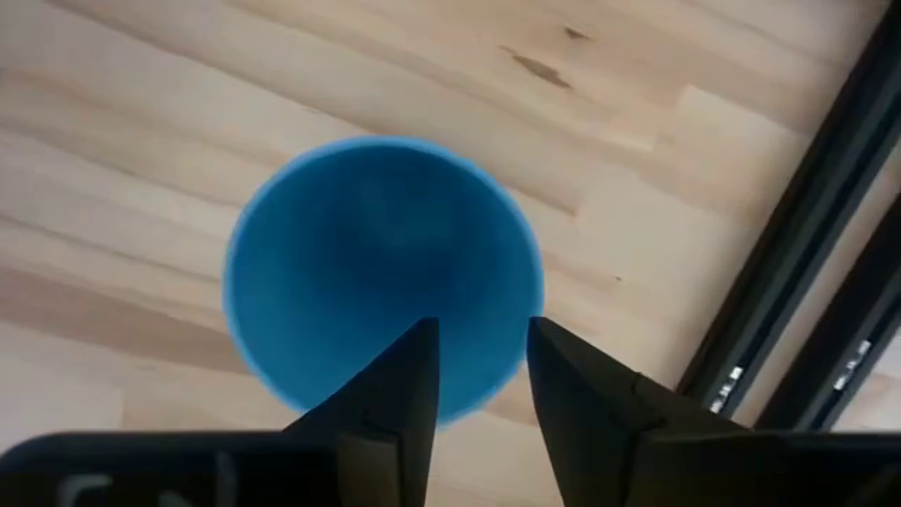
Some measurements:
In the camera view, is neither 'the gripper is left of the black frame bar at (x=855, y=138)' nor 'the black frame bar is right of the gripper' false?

Yes.

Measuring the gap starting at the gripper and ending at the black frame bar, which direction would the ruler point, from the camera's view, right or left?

Right.

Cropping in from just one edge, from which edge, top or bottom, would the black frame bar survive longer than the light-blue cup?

Bottom.

